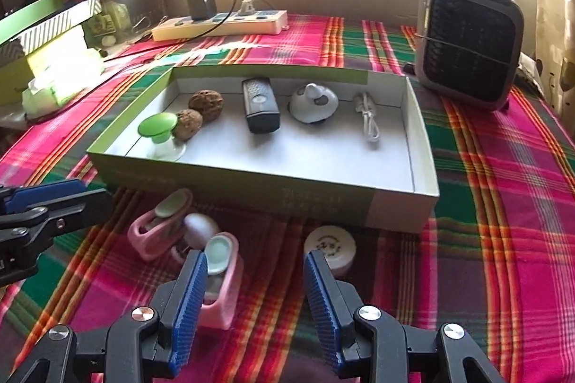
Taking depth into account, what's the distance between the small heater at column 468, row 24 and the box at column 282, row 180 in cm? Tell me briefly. Around 25 cm, point to point.
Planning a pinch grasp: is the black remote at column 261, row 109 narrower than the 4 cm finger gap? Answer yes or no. yes
